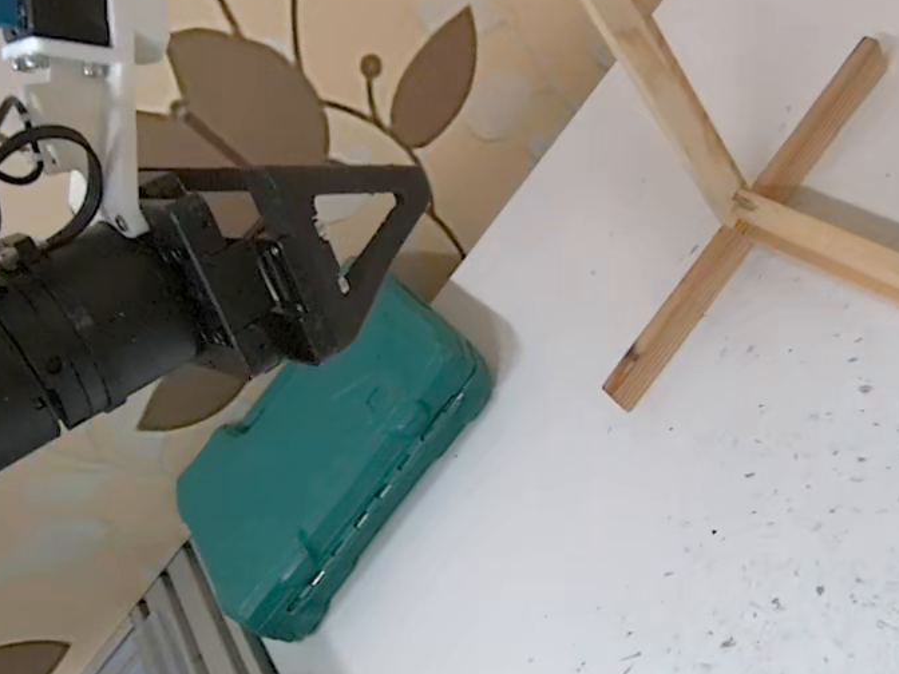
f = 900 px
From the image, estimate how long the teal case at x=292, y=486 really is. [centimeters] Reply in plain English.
Somewhere around 24.7 cm.
